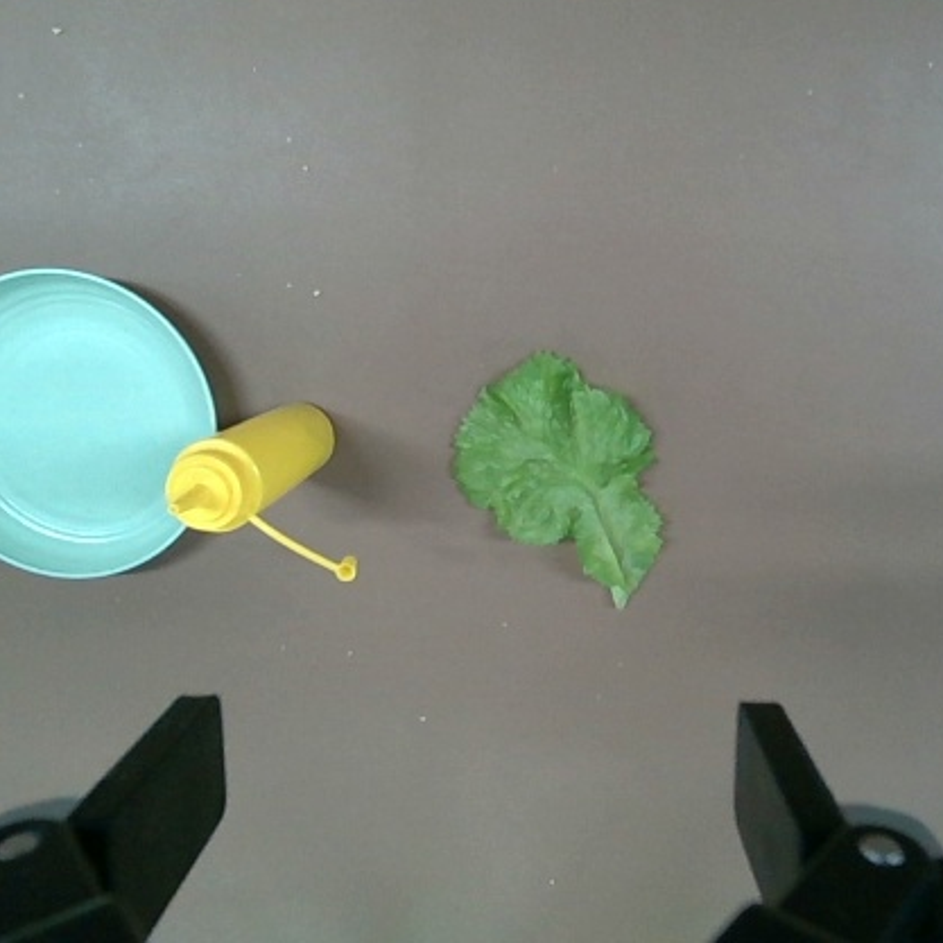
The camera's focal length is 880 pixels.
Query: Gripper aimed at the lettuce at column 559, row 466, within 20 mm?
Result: no
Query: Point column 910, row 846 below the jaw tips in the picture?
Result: yes
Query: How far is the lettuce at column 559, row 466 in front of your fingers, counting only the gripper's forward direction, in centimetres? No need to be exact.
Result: around 39 cm
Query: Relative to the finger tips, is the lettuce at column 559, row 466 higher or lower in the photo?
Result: higher
